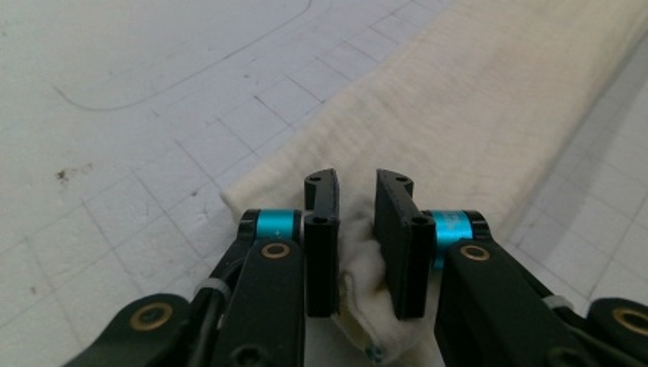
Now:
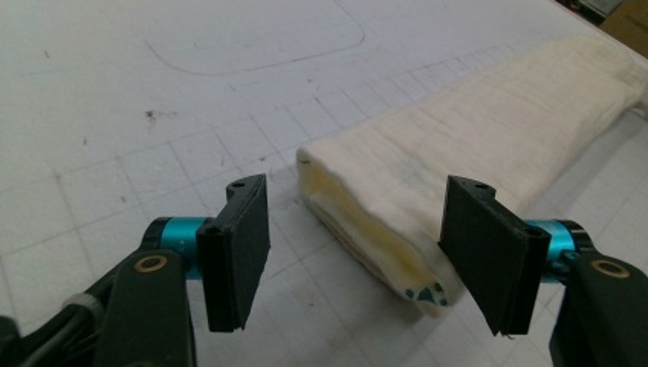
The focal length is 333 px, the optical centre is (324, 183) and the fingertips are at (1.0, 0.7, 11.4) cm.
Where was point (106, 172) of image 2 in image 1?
[13, 260]
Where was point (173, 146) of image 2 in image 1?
[89, 206]
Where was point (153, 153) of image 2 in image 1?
[67, 222]
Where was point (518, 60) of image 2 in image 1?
out of view
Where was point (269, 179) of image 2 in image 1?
[204, 216]
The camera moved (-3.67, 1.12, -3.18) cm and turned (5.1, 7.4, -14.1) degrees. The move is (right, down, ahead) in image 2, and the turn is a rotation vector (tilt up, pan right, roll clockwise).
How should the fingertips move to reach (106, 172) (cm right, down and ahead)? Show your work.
Same point in image 1: (13, 260)
Lens distortion: small
With the camera's turn undone = (13, 260) rotated by (-5.1, -7.4, 14.1) degrees = (-101, 208)
Disparity in x = -101 − 106 = -207 px
Pixels from centre = -101 − 324 = -425 px
Depth = (focal length × move right − pixels from centre × move ahead) ÷ disparity = (333 × (-3.67) − (-425) × (-3.18)) ÷ (-207) = (-1222.11 − 1351.5) ÷ (-207) = -2573.61 ÷ (-207) = 12.4 cm
Right of the camera = (x − centre x) × depth ÷ focal length = (106 − 324) × 12.4 ÷ 333 = -8.1 cm
Down from the camera = (y − centre y) × depth ÷ focal length = (172 − 183) × 12.4 ÷ 333 = -0.4 cm
Offset = (right, down, depth) − fingertips = (-8.1, -0.4, 12.4) − (1.0, 0.7, 11.4) = (-9.1, -1.1, 1.0) cm
Is that point where the fingertips would close? no
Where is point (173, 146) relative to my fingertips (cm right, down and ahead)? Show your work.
Same point in image 1: (89, 206)
Lens distortion: small
With the camera's turn undone = (89, 206) rotated by (-5.1, -7.4, 14.1) degrees = (15, 169)
Disparity in x = 15 − 173 = -158 px
Pixels from centre = 15 − 324 = -309 px
Depth = (focal length × move right − pixels from centre × move ahead) ÷ disparity = (333 × (-3.67) − (-309) × (-3.18)) ÷ (-158) = (-1222.11 − 982.62) ÷ (-158) = -2204.73 ÷ (-158) = 14.0 cm
Right of the camera = (x − centre x) × depth ÷ focal length = (173 − 324) × 14.0 ÷ 333 = -6.3 cm
Down from the camera = (y − centre y) × depth ÷ focal length = (146 − 183) × 14.0 ÷ 333 = -1.6 cm
Offset = (right, down, depth) − fingertips = (-6.3, -1.6, 14.0) − (1.0, 0.7, 11.4) = (-7.3, -2.3, 2.6) cm
Is that point where the fingertips would close? no
